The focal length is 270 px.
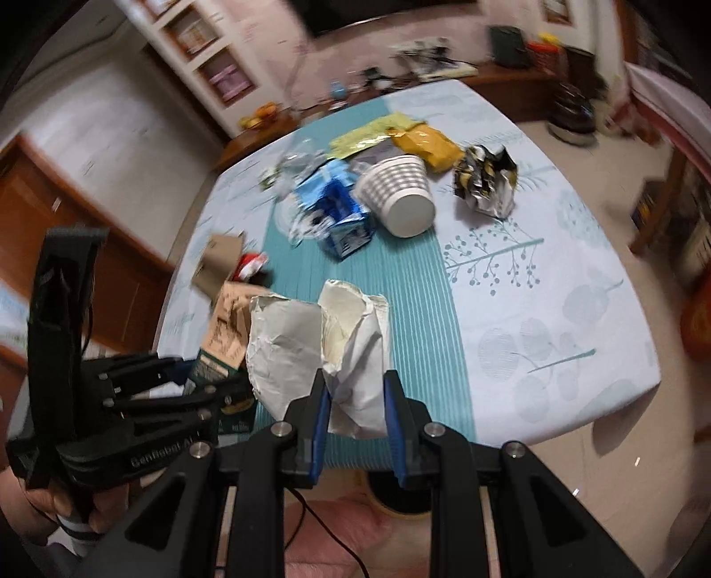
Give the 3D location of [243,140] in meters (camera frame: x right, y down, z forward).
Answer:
(-0.687, -1.006, 1.327)

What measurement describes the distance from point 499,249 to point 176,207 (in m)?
2.811

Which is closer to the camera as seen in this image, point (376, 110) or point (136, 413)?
point (136, 413)

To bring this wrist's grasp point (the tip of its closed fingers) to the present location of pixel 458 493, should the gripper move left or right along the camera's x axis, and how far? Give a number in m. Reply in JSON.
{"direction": "right", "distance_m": 0.023}

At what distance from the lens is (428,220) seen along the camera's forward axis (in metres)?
0.253

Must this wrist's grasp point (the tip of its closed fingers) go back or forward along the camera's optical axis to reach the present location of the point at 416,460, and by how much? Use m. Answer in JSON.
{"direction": "back", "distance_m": 0.061}

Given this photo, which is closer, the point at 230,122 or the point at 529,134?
the point at 529,134

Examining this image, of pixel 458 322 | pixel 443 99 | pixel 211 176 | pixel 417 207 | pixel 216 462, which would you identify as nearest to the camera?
pixel 216 462

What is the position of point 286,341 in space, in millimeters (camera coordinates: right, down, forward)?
(-31, 15, 117)

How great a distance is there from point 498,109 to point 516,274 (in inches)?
62.11

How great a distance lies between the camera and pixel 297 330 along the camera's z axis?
117 mm

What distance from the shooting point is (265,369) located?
0.119m

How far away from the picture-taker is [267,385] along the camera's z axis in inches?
4.74

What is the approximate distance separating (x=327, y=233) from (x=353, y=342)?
0.187 meters

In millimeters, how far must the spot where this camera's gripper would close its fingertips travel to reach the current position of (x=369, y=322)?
34

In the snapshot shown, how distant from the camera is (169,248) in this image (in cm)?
201.4

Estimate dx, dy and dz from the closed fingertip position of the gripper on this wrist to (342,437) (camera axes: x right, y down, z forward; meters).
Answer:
(-0.013, 0.071, 0.077)

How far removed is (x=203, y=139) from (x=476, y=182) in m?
3.495

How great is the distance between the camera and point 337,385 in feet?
0.386

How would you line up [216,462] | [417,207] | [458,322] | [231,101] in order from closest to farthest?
[216,462] → [458,322] → [417,207] → [231,101]

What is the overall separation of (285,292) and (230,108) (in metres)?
1.760

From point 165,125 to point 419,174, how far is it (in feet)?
10.440

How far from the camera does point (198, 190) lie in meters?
2.389

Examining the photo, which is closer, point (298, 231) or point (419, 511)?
point (298, 231)

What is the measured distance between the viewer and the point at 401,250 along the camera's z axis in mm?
266

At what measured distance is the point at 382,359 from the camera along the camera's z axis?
11.8 cm

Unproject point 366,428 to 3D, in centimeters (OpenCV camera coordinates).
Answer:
(0.5, 6.2, 13.0)
